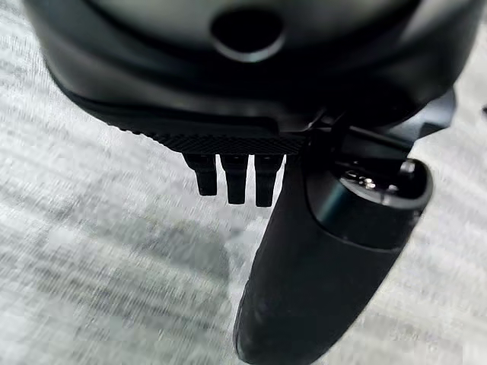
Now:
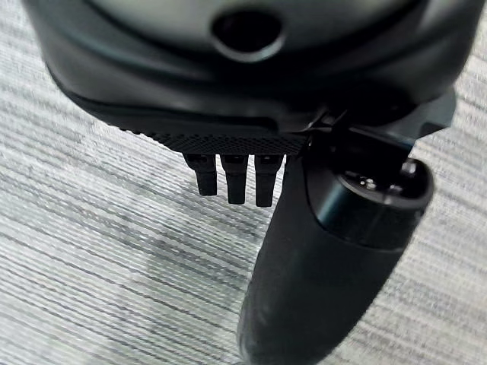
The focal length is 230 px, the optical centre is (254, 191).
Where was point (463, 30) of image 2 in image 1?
on the gripper
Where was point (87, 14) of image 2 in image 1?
on the gripper
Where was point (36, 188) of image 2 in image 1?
out of view
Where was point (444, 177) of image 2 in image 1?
hidden
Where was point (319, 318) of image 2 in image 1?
on the gripper
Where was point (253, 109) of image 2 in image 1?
on the gripper
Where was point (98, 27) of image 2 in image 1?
on the gripper
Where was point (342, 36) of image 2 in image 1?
on the gripper
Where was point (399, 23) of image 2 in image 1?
on the gripper
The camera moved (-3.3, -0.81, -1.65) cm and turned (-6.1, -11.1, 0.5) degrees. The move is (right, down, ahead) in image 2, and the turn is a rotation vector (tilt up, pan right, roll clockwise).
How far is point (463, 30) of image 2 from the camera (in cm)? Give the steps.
In image 1: it moves with the camera, so can't triangulate
Depth ≈ 4.1 cm
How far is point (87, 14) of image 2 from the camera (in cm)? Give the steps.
In image 1: it moves with the camera, so can't triangulate
Depth ≈ 4.2 cm
